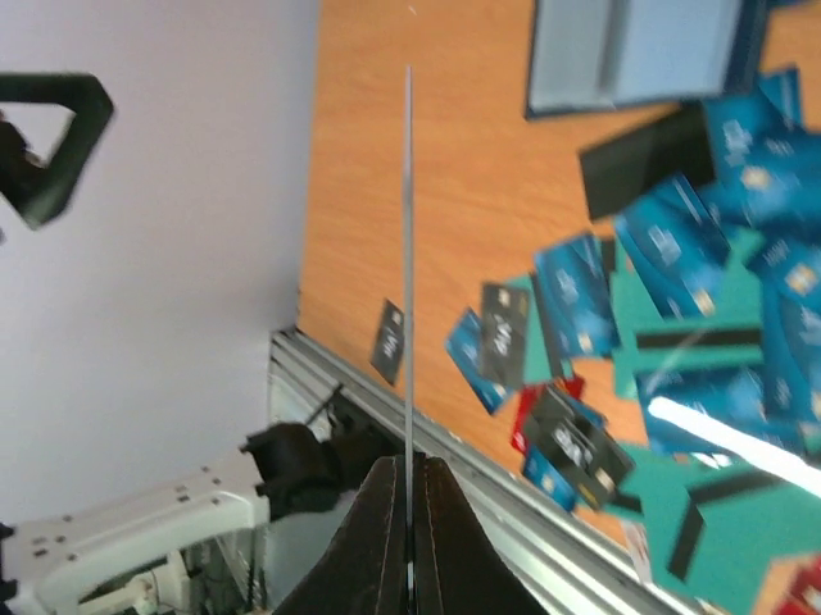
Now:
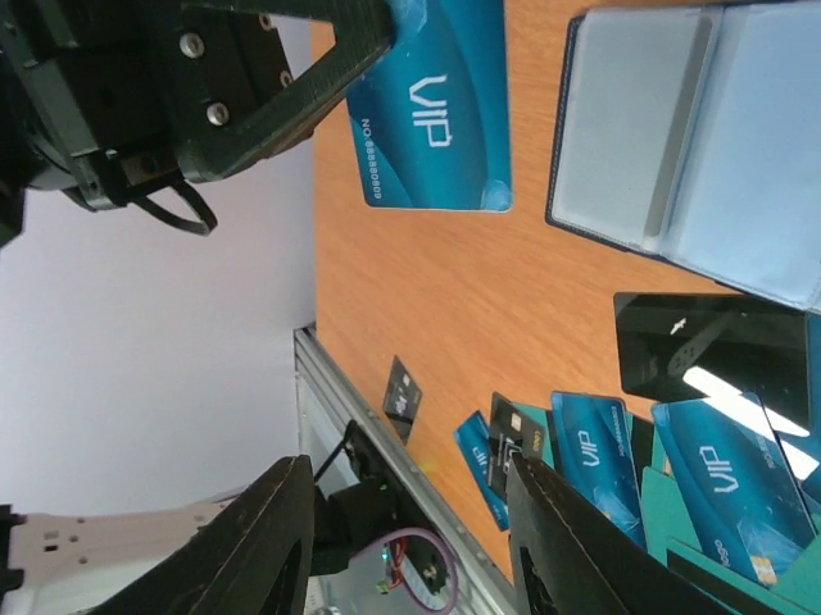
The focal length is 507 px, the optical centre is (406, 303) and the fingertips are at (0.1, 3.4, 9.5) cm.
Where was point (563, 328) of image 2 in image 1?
[541, 197]
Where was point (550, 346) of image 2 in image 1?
[531, 217]
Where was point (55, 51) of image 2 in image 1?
out of view
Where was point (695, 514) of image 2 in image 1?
[652, 287]
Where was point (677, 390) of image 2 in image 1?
[629, 198]
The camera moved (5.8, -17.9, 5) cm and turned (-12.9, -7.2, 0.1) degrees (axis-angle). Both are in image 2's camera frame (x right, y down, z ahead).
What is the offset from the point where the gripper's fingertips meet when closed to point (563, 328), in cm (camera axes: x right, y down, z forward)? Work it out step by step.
Same point in image 1: (541, 197)
Lens distortion: small
With the camera's turn undone = (541, 197) rotated by (12.9, 7.2, -0.1) degrees = (626, 61)
Parallax in y = 61 - 328 = -267 px
Pixels from centre = 61 - 303 = -242 px
Depth = (focal length * move down - pixels from centre * move ahead) / parallax = (507 * (-17.9) - (-242) * 5) / (-267) = (-9075.3 - (-1210)) / (-267) = -7865.3 / (-267) = 29.5 cm
Right of the camera = (x - centre x) * depth / focal length = (563 - 406) * 29.5 / 507 = 9.1 cm
Down from the camera = (y - centre y) * depth / focal length = (328 - 303) * 29.5 / 507 = 1.5 cm
From the fingertips = (right, down, depth) - fingertips = (9.1, 1.5, 29.5) - (0.1, 3.4, 9.5) = (9.0, -1.9, 20.0) cm
Would the fingertips close on that exact spot? no
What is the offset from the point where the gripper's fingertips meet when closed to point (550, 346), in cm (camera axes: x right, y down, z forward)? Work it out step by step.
Same point in image 1: (531, 217)
Lens distortion: small
With the camera's turn undone = (531, 217) rotated by (12.9, 7.2, -0.1) degrees = (613, 86)
Parallax in y = 86 - 346 = -260 px
Pixels from centre = 86 - 303 = -217 px
Depth = (focal length * move down - pixels from centre * move ahead) / parallax = (507 * (-17.9) - (-217) * 5) / (-260) = (-9075.3 - (-1085)) / (-260) = -7990.3 / (-260) = 30.7 cm
Right of the camera = (x - centre x) * depth / focal length = (550 - 406) * 30.7 / 507 = 8.7 cm
Down from the camera = (y - centre y) * depth / focal length = (346 - 303) * 30.7 / 507 = 2.6 cm
From the fingertips = (right, down, depth) - fingertips = (8.7, 2.6, 30.7) - (0.1, 3.4, 9.5) = (8.6, -0.8, 21.2) cm
Would the fingertips close on that exact spot? no
